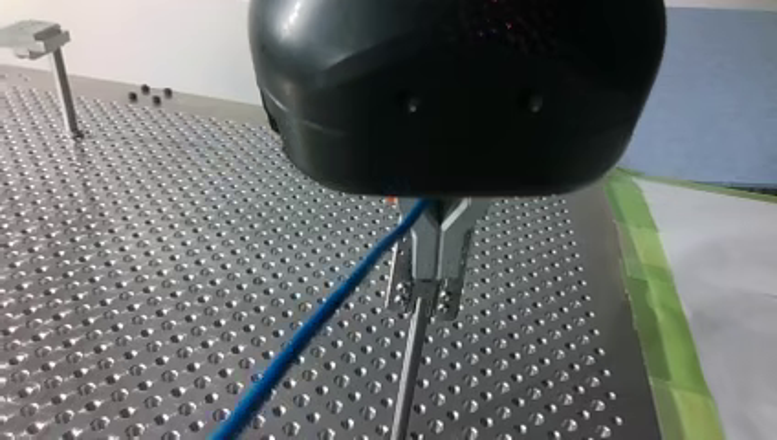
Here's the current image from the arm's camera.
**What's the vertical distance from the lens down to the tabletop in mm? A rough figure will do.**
266 mm

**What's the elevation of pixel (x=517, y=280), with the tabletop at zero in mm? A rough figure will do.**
0 mm

